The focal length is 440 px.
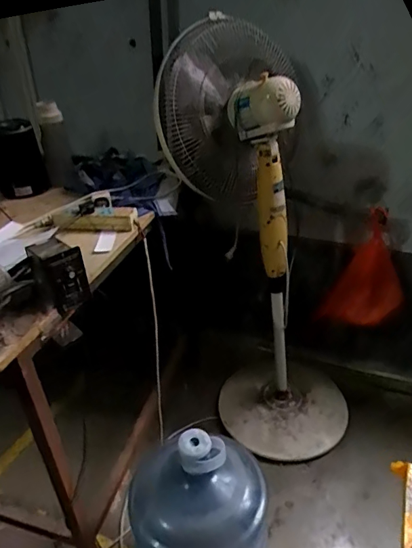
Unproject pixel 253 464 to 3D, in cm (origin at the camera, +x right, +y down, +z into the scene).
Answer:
(9.1, 36.8, 84.9)

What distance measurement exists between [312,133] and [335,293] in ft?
1.675

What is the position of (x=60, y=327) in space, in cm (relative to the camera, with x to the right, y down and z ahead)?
(-24.0, 8.9, 72.6)

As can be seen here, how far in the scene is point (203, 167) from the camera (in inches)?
41.56

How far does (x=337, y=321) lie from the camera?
146.5 cm

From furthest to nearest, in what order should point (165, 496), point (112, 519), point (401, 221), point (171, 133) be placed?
point (401, 221)
point (112, 519)
point (171, 133)
point (165, 496)

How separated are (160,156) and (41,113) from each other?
321 mm

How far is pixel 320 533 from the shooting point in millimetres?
1045

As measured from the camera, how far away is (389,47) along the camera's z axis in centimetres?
105.3

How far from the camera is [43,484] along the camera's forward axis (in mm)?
1193

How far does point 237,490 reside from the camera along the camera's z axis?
31.37 inches

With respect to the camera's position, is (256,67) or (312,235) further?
(312,235)

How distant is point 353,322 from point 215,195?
0.689 m

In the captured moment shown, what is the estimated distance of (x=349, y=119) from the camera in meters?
1.161

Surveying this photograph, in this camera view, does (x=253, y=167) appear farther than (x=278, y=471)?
No

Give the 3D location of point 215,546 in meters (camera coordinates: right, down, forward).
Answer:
(0.017, 0.461, 0.742)

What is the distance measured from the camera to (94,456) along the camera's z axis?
3.611 ft

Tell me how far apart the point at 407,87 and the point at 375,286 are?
575mm

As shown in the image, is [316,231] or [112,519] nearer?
[112,519]

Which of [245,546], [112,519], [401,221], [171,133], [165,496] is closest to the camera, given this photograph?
[245,546]

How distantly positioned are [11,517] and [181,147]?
0.895 metres

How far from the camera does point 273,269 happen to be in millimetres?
1123

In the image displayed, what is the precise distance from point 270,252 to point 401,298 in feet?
1.806
